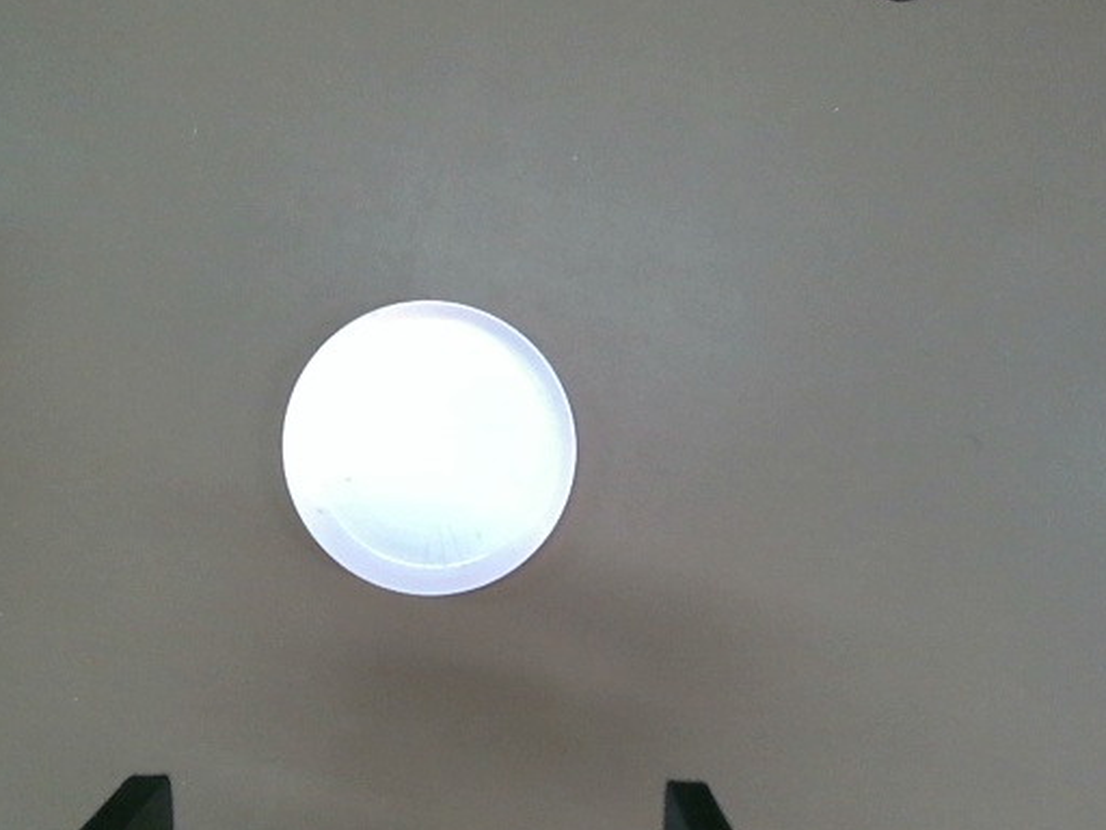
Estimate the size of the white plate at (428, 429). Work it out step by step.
Actual span ≈ 18.5 cm
Edges: (429, 301), (429, 593)
Span in pixels = 593 − 301 = 292 px
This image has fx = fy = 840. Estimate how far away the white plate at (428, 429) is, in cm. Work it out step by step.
Distance from the camera = focal length × actual span / span in pixels = 840 × 18.5 / 292 = 53.2 cm
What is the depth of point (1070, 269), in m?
0.502
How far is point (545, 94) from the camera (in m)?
0.510
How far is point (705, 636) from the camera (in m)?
0.542
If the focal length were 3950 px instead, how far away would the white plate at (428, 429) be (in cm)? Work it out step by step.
Distance from the camera = focal length × actual span / span in pixels = 3950 × 18.5 / 292 = 250.3 cm
